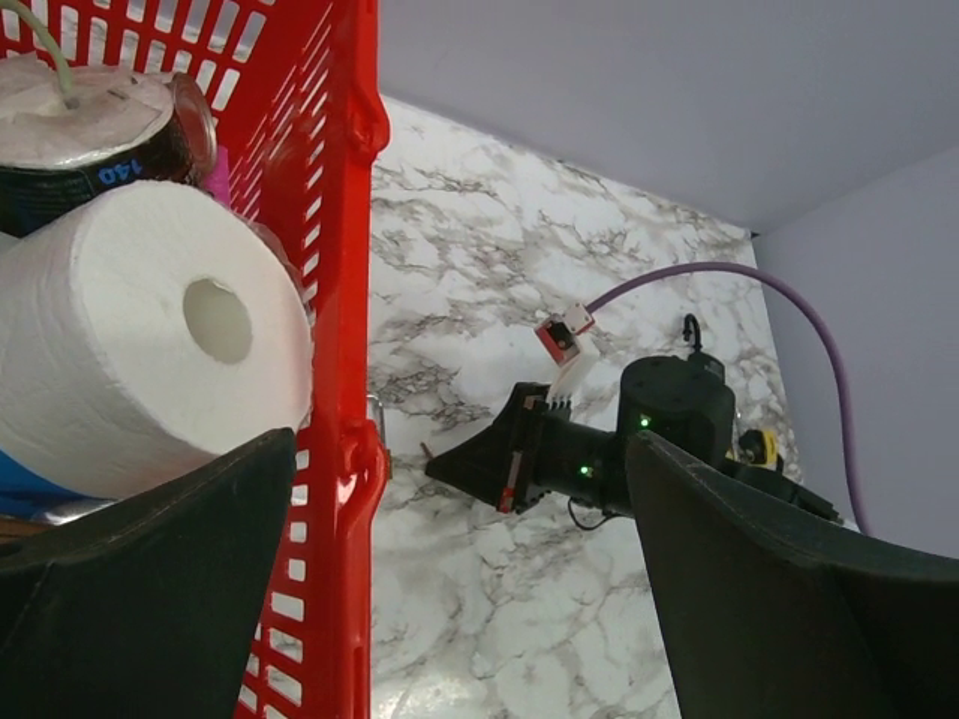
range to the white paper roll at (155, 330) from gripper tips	11.4 centimeters
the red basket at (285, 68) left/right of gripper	Left
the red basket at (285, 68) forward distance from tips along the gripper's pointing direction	29.6 centimeters
